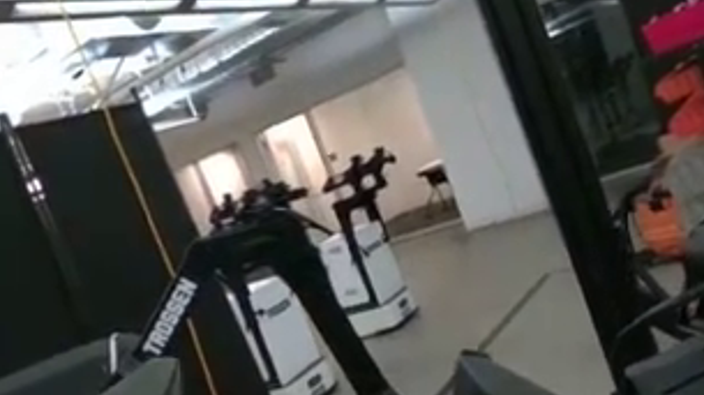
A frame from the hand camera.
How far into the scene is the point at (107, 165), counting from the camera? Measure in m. 2.209 m
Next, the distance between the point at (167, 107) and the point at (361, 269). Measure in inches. 70.2 in
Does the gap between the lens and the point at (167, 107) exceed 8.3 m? no
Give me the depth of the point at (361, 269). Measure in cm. 480.0 cm
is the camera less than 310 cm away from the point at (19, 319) yes
